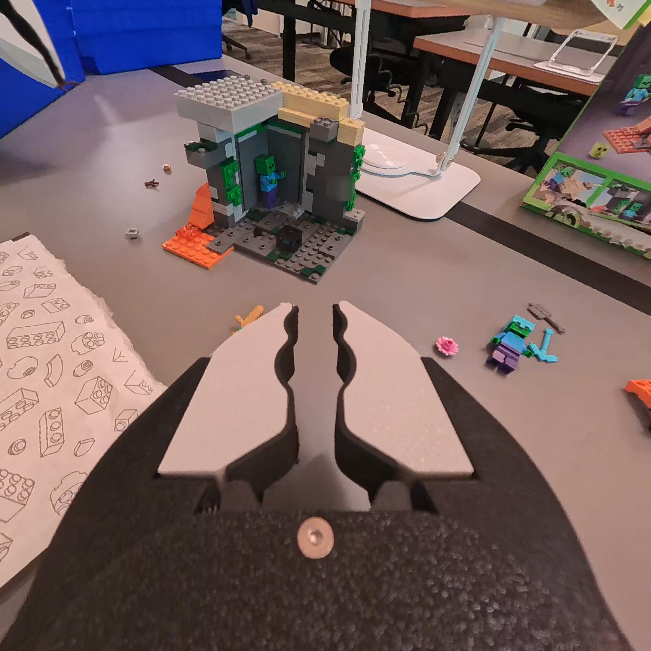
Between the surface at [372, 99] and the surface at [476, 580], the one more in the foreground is the surface at [476, 580].
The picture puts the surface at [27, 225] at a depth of 24.4 cm.
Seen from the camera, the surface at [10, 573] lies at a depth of 10.7 cm.
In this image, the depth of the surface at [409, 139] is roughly 46.0 cm.
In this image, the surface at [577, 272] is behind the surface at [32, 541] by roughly 18.0 cm.
